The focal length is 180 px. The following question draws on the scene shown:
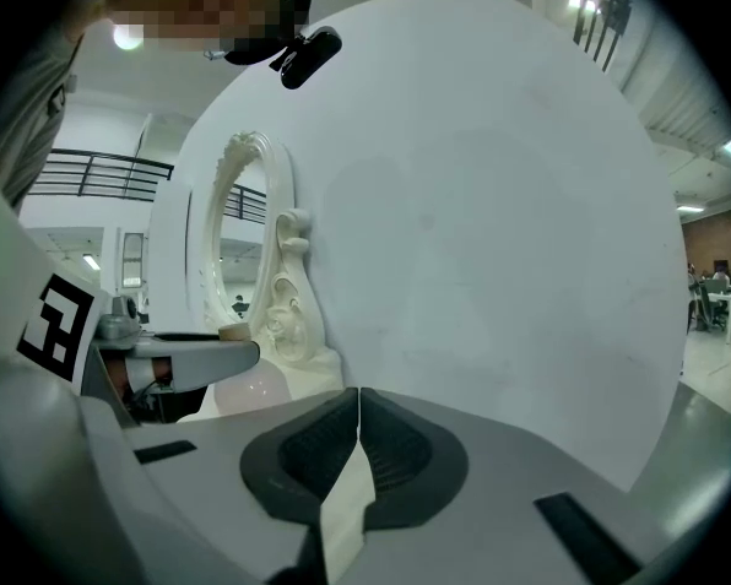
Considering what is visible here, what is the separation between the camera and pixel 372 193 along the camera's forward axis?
0.30m

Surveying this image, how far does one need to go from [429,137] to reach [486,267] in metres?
0.23

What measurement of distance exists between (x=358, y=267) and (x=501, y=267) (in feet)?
0.72

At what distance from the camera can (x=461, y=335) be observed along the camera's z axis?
9.63 inches

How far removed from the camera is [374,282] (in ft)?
1.01

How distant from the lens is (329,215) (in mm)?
347

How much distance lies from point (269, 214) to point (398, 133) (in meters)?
0.31

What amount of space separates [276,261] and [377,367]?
296mm

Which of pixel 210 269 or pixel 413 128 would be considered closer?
pixel 413 128

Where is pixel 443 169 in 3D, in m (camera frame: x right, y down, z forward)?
(0.121, -0.189, 0.247)

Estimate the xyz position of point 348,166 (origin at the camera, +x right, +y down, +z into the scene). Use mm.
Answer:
(-30, -248, 323)

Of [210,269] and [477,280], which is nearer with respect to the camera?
[477,280]

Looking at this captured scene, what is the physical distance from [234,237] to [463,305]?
28.89 inches

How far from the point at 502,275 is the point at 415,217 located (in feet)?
0.49

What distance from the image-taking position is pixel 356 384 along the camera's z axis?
0.33 metres

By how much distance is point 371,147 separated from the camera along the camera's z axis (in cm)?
30.0

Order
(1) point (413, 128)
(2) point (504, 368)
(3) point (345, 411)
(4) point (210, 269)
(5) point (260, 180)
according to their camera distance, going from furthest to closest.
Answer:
1. (4) point (210, 269)
2. (5) point (260, 180)
3. (1) point (413, 128)
4. (2) point (504, 368)
5. (3) point (345, 411)

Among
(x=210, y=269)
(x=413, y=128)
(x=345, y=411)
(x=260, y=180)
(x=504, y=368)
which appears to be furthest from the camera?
(x=210, y=269)

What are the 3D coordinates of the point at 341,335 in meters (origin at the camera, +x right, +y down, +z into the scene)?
(-0.044, 0.080, 0.339)

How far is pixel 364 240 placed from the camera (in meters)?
0.31

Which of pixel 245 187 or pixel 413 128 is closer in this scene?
pixel 413 128

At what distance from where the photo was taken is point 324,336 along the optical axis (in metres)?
0.36

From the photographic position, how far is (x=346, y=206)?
0.33 metres
